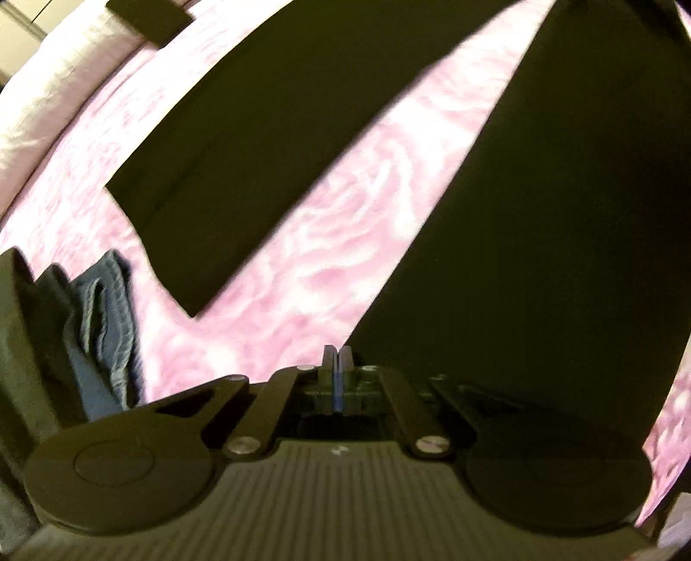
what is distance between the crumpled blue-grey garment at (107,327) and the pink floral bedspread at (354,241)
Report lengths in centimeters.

23.3 centimetres.

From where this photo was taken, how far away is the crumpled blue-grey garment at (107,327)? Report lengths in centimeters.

23.3 centimetres.

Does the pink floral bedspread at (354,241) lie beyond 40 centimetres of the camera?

No.

